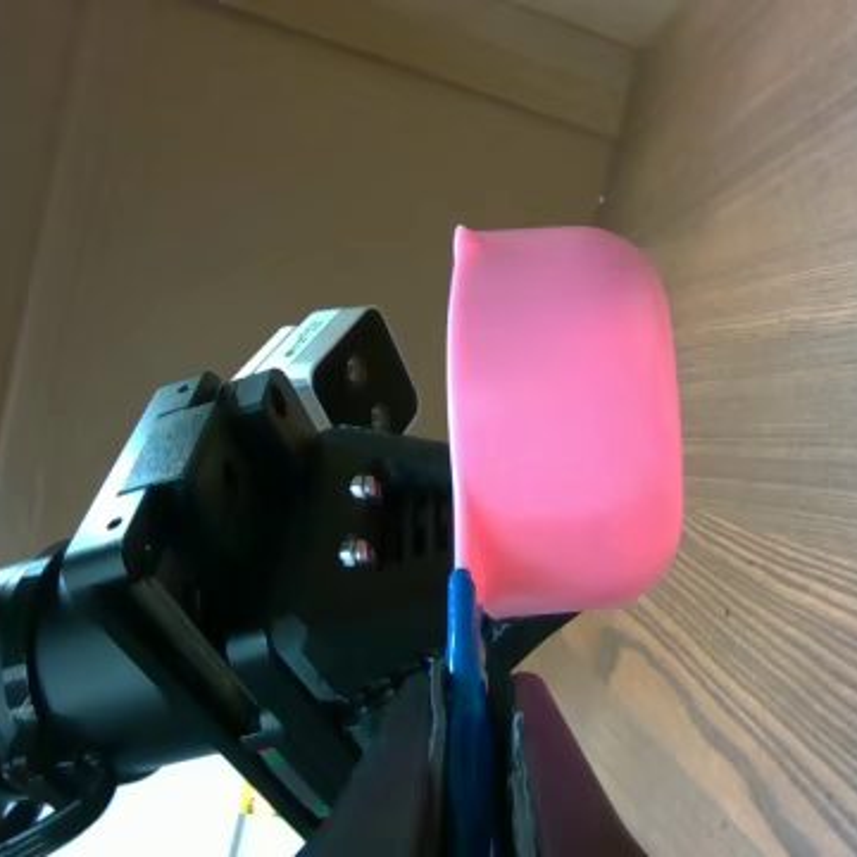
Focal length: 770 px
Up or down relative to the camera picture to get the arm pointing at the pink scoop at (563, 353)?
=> Camera frame says up.
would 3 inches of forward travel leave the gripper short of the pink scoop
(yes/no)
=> no
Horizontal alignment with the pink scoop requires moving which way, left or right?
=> Right for the pink scoop.
